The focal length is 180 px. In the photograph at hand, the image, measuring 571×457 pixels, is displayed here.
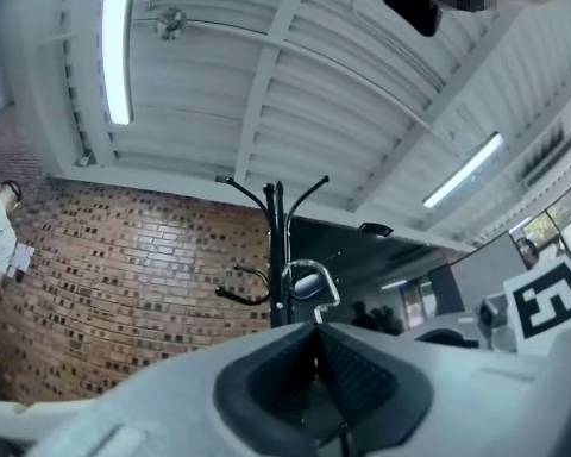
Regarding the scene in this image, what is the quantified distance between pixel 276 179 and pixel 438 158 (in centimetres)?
193.8

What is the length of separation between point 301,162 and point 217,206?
928 millimetres

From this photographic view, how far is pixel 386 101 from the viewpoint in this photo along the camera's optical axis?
1233mm

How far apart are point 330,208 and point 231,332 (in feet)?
5.41

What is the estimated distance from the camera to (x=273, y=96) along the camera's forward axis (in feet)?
4.15

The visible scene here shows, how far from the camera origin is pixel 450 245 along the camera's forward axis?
271.0 cm

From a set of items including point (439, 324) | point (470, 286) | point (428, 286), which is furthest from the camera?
point (470, 286)

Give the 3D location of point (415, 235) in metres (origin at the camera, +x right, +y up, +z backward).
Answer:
(2.055, -0.088, -2.409)

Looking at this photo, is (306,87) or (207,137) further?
(207,137)

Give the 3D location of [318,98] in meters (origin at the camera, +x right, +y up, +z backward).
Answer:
(0.240, 1.063, -1.266)

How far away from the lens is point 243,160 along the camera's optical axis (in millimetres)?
1581

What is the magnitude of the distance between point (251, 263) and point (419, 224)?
2.99 meters

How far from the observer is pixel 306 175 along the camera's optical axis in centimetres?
190.7

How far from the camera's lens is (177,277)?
1.13 metres

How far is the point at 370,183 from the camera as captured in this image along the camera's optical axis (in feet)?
6.25

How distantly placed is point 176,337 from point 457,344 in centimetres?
128.6

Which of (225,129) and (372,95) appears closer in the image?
(372,95)

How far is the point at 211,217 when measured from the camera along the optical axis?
1.48 metres

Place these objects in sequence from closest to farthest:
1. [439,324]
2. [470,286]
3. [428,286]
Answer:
[439,324] → [428,286] → [470,286]

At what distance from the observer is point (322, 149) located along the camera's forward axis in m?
1.65

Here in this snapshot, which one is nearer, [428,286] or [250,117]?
[428,286]

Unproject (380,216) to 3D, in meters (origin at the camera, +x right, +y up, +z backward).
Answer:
(1.386, 0.196, -2.417)

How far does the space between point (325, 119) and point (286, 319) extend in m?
1.60
